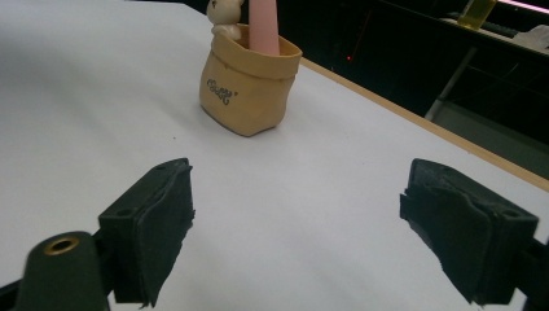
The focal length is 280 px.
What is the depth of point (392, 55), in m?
1.590
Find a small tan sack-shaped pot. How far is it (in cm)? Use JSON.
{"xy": [246, 80], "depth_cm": 22.6}
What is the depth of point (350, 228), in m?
0.196
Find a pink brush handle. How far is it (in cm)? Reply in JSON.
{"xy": [263, 22], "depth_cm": 23.5}
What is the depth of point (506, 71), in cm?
131.7
